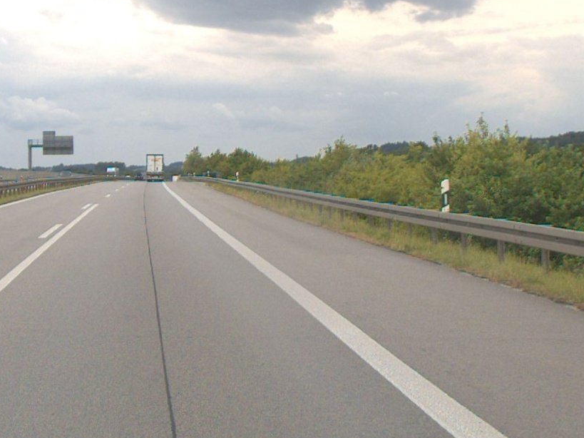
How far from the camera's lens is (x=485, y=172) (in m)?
29.1

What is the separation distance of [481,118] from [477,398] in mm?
23298

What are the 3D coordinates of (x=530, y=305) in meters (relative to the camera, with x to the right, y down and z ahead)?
(2.67, 0.93, 13.50)

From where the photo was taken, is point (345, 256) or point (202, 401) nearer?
point (202, 401)

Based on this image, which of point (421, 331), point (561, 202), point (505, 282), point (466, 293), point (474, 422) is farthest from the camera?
point (561, 202)

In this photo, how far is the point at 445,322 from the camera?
1200cm

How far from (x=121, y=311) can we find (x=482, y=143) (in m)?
19.1

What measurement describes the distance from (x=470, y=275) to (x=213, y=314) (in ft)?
19.8

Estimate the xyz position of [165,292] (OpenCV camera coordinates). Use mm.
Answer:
(-1548, 868, 14119)

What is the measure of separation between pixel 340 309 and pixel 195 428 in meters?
6.04

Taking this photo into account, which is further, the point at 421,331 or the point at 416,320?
the point at 416,320

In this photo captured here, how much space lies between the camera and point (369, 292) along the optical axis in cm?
1460

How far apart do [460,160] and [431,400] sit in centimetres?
2210

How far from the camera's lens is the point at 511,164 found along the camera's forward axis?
2921 cm

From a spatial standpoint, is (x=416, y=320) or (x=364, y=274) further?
(x=364, y=274)

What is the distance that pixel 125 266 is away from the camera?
1775cm

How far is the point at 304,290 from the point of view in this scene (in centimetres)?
1462

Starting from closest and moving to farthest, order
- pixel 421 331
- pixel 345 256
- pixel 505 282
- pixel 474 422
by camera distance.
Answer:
1. pixel 474 422
2. pixel 421 331
3. pixel 505 282
4. pixel 345 256

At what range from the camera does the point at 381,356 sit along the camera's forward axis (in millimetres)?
9746

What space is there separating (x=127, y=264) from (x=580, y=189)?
44.2 ft

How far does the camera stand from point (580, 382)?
884 centimetres

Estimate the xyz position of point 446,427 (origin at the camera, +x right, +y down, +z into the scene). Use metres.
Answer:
(0.92, 1.20, 7.23)

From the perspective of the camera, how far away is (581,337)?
1113 cm
